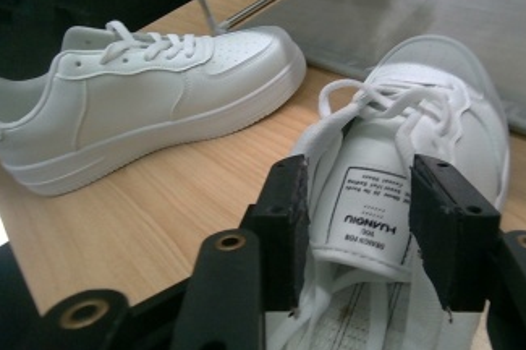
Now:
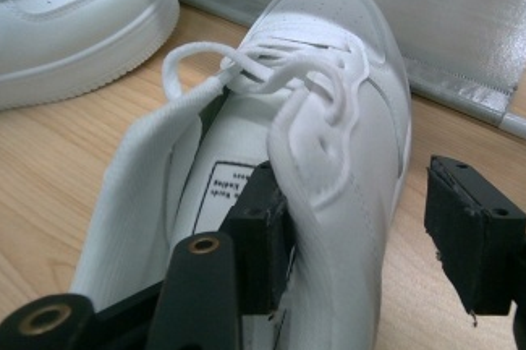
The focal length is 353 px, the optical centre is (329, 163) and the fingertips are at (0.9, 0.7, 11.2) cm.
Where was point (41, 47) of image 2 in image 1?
[212, 98]
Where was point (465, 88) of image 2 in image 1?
out of view
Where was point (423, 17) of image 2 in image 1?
[519, 64]
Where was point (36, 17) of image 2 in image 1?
[213, 76]
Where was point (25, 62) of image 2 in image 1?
[200, 108]
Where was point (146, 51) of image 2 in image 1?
[280, 100]
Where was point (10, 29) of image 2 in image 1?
[196, 86]
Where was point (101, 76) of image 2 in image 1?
[246, 119]
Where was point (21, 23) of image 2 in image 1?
[204, 81]
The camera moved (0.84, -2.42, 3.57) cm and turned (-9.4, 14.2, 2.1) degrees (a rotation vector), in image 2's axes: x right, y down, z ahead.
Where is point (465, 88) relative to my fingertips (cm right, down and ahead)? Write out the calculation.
In image 1: out of view, so can't triangulate
Depth by eye ~ 23.5 cm
Right of the camera = (x - centre x) * depth / focal length = (465 - 329) * 23.5 / 353 = 9.1 cm
Down from the camera = (y - centre y) * depth / focal length = (88 - 163) * 23.5 / 353 = -5.0 cm
Offset = (right, down, depth) - fingertips = (9.1, -5.0, 23.5) - (0.9, 0.7, 11.2) = (8.2, -5.7, 12.3) cm
Is that point where the fingertips would close? no
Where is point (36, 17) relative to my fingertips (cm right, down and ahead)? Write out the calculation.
In image 1: (213, 76)
Lens distortion: small
With the camera's turn undone = (213, 76) rotated by (9.4, -14.2, -2.1) degrees = (89, 2)
Parallax in x = 89 - 36 = 53 px
Pixels from centre = 89 - 329 = -240 px
Depth = (focal length * move right - pixels from centre * move ahead) / parallax = (353 * 0.84 - (-240) * 3.57) / 53 = (296.52 - (-856.8)) / 53 = 1153.32 / 53 = 21.8 cm
Right of the camera ~ -18.3 cm
Down from the camera ~ -9.1 cm
Offset = (right, down, depth) - fingertips = (-18.3, -9.1, 21.8) - (0.9, 0.7, 11.2) = (-19.2, -9.8, 10.6) cm
Is that point where the fingertips would close? no
